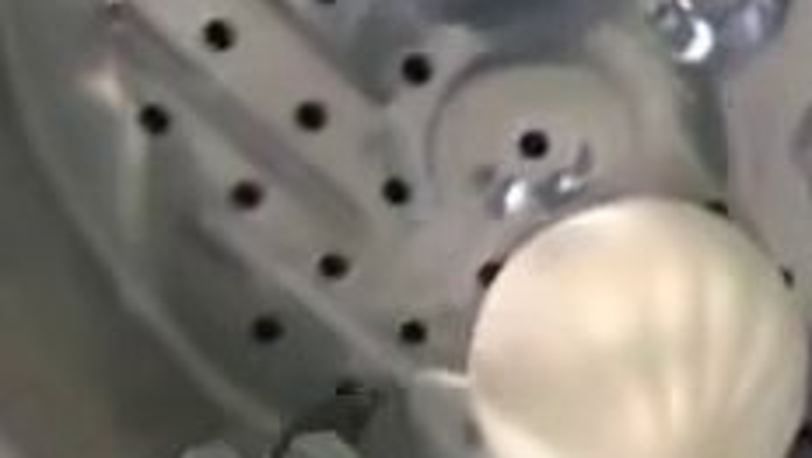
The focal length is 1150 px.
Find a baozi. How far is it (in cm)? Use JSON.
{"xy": [635, 358], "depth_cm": 23.8}
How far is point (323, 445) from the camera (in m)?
0.177
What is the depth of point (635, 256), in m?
0.243
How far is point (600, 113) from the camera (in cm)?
25.2
